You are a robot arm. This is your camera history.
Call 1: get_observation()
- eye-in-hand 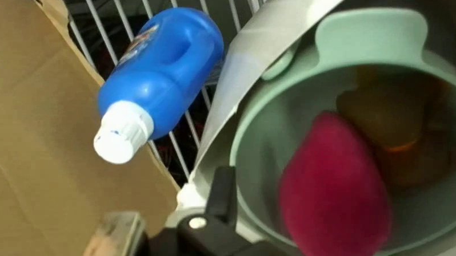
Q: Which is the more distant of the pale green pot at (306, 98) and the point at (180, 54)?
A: The point at (180, 54) is farther.
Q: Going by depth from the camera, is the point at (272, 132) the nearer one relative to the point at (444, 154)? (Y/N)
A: N
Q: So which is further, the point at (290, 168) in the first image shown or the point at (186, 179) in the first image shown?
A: The point at (186, 179) in the first image shown is the more distant one.
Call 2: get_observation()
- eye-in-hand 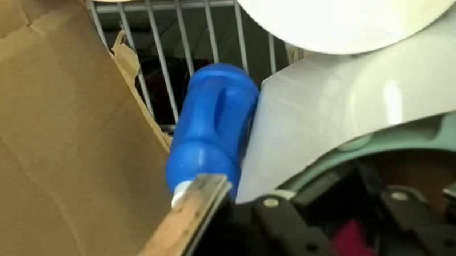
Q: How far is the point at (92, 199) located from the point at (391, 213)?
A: 20.9 centimetres or so.
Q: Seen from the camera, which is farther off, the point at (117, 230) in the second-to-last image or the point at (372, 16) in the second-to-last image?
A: Looks like the point at (372, 16) in the second-to-last image.
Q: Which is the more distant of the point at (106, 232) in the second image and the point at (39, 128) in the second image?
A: The point at (106, 232) in the second image is the farther one.
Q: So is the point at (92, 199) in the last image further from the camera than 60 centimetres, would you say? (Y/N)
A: N
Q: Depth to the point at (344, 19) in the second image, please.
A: Estimated at 20.2 centimetres.
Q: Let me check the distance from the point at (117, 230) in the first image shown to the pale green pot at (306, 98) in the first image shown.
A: Just about 12.7 centimetres.
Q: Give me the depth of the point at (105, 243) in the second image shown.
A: 28.2 centimetres, roughly.
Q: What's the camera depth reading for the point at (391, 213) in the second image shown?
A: Close to 11.1 centimetres.
